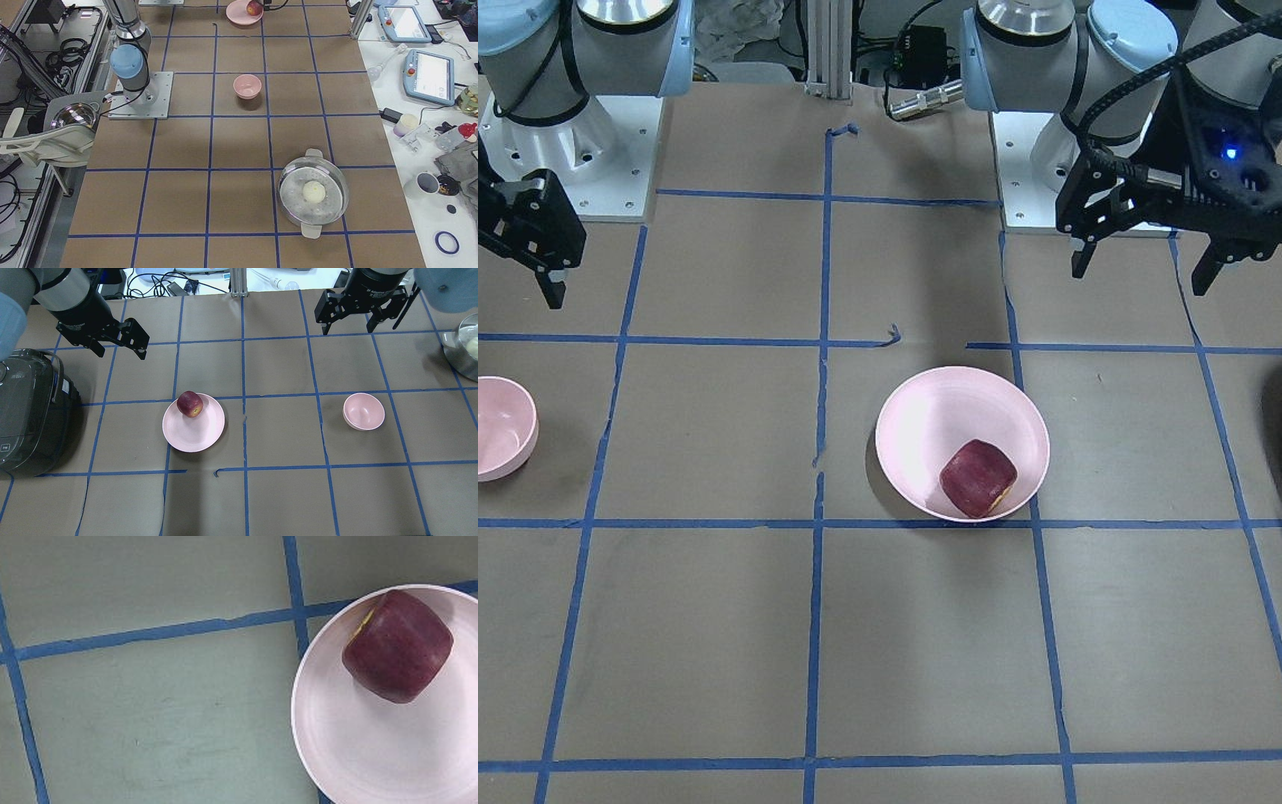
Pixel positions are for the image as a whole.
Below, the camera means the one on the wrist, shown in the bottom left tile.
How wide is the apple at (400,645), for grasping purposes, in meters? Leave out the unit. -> 0.064
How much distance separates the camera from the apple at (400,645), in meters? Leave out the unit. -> 0.410
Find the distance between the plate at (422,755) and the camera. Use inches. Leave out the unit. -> 19.7
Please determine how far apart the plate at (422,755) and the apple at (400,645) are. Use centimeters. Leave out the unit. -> 12.4
